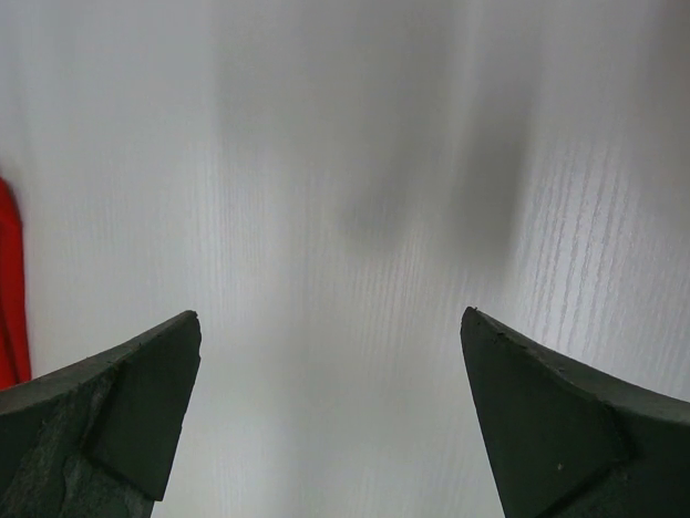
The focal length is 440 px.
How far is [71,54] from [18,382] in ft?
0.842

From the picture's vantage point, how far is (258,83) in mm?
223

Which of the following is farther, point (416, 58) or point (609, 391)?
point (416, 58)

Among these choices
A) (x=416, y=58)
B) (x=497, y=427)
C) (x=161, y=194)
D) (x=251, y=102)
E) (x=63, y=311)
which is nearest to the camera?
(x=497, y=427)

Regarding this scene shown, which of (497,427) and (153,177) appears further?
(153,177)

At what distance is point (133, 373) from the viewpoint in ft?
0.318

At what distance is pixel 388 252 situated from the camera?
0.227 m

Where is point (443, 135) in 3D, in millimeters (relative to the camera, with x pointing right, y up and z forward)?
(46, 58, 203)

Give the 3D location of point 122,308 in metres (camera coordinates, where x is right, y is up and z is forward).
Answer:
(-0.152, -0.034, 0.293)

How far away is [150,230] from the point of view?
0.269 m

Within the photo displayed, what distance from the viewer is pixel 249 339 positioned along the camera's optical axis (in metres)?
0.269

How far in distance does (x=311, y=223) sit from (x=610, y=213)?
143 mm

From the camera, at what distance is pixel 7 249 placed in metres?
0.298

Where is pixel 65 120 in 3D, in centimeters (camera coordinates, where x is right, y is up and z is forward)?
(-17.3, 8.6, 26.5)

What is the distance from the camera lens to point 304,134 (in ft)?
0.731

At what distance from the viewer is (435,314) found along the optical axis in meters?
0.229

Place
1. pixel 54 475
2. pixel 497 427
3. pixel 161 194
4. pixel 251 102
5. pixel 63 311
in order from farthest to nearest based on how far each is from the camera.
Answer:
pixel 63 311 → pixel 161 194 → pixel 251 102 → pixel 497 427 → pixel 54 475

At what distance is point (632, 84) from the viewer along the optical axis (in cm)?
17.6

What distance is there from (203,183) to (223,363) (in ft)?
0.381

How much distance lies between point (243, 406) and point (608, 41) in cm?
27.8

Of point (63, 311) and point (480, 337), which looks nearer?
point (480, 337)

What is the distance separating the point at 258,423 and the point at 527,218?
209 millimetres

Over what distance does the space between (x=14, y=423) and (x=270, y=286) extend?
192 mm
